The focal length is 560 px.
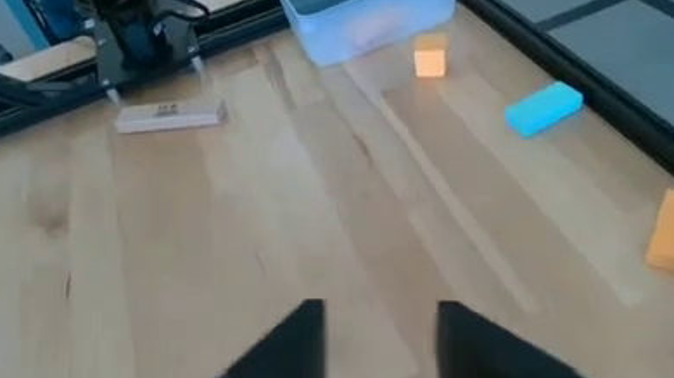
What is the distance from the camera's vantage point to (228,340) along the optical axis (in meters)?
0.41

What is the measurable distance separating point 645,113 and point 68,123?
1.979 ft

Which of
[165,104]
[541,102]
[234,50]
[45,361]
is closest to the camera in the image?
[45,361]

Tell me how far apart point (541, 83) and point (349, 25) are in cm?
20.7

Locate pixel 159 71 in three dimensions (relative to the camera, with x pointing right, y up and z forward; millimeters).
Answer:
(-213, 140, 682)

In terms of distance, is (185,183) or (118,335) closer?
(118,335)

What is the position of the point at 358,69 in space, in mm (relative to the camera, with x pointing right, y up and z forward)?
(23, 128, 624)

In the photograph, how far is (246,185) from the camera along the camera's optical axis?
527mm

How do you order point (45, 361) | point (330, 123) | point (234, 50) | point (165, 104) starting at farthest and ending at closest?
point (234, 50), point (165, 104), point (330, 123), point (45, 361)

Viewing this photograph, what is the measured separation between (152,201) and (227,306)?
0.16m

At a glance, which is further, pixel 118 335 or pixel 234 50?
pixel 234 50

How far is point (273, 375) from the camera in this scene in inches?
2.83

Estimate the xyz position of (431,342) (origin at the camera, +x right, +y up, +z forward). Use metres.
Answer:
(0.064, -0.105, 0.377)

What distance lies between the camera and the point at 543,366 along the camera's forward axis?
7.7cm

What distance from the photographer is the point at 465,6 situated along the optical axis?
0.67 m

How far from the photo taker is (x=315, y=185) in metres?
0.51

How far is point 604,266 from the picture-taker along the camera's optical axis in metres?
0.39

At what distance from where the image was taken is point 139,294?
1.502ft

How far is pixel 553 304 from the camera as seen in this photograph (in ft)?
1.25

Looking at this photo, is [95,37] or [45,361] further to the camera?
[95,37]

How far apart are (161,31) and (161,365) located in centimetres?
43.9

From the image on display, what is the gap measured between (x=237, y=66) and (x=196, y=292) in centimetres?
32.5

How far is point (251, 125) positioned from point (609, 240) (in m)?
0.35
